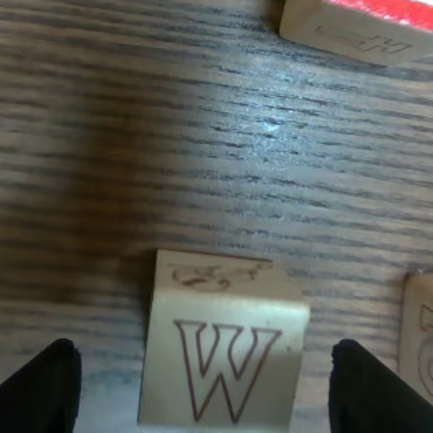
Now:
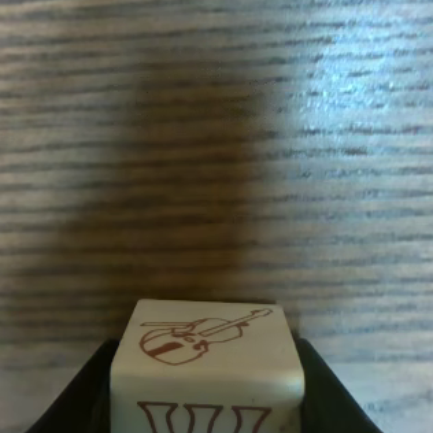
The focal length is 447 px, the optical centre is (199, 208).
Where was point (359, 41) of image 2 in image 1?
[336, 119]
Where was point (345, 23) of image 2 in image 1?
[328, 103]
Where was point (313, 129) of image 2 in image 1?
[290, 181]
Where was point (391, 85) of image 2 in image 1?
[353, 157]
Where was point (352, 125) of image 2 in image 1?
[320, 183]
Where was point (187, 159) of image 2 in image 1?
[183, 187]
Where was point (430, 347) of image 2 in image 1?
hidden
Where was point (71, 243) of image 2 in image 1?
[68, 243]
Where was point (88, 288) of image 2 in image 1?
[75, 285]
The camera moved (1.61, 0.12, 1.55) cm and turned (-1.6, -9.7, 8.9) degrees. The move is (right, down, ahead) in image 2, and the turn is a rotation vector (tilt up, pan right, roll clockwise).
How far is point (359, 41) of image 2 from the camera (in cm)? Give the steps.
In image 1: (336, 119)
Lens distortion: small
With the camera's turn undone = (336, 119) rotated by (1.6, 9.7, -8.9) degrees = (407, 72)
Disparity in x = 407 - 359 = 48 px
Pixels from centre = 407 - 199 = 208 px
Depth = (focal length × move right - pixels from centre × move ahead) / disparity = (447 × 1.61 - 208 × 1.55) / 48 = (719.67 - 322.4) / 48 = 397.27 / 48 = 8.3 cm
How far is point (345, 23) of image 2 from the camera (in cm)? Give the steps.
In image 1: (328, 103)
Lens distortion: small
With the camera's turn undone = (328, 103) rotated by (1.6, 9.7, -8.9) degrees = (395, 56)
Disparity in x = 395 - 345 = 50 px
Pixels from centre = 395 - 199 = 196 px
Depth = (focal length × move right - pixels from centre × move ahead) / disparity = (447 × 1.61 - 196 × 1.55) / 50 = (719.67 - 303.8) / 50 = 415.87 / 50 = 8.3 cm
